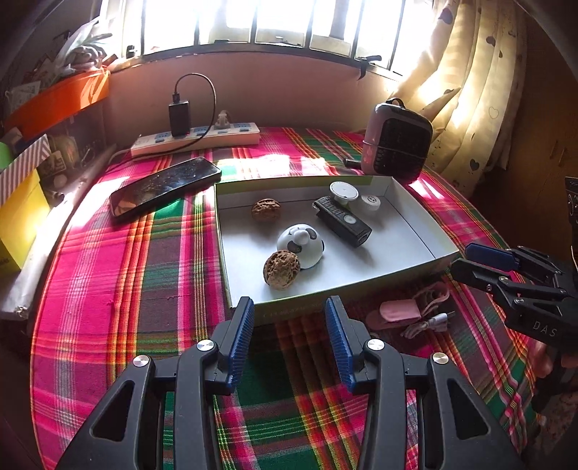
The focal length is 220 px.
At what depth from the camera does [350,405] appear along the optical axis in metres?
0.122

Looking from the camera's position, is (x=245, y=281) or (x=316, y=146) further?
(x=316, y=146)

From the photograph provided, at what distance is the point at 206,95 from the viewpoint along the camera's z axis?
421 millimetres

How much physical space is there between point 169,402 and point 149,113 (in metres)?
0.581

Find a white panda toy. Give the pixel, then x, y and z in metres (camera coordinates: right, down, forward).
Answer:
(301, 245), at (0.010, 0.000, 0.193)

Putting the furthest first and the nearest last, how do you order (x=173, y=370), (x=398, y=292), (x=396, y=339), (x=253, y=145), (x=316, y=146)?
(x=316, y=146), (x=253, y=145), (x=398, y=292), (x=396, y=339), (x=173, y=370)

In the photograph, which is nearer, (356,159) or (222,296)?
(222,296)

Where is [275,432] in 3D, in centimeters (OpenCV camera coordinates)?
(-0.8, 12.0, 10.5)

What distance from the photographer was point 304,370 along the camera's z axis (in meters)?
0.139

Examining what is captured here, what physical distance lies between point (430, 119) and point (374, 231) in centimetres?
50.0

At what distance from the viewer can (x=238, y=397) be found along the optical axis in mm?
120

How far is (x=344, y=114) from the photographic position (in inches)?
21.42

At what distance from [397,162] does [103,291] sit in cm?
42.2

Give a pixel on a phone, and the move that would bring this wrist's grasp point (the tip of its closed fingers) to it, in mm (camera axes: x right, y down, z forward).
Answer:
(164,186), offset (-161, -112, 119)

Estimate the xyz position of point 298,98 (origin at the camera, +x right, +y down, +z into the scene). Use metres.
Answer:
(0.025, -0.381, 0.487)

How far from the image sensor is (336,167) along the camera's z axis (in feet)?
1.157

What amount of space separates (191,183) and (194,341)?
0.652 feet

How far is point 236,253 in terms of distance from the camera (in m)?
0.201

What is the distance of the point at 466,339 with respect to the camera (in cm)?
15.9

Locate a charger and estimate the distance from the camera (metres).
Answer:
(179, 119), 0.325 metres
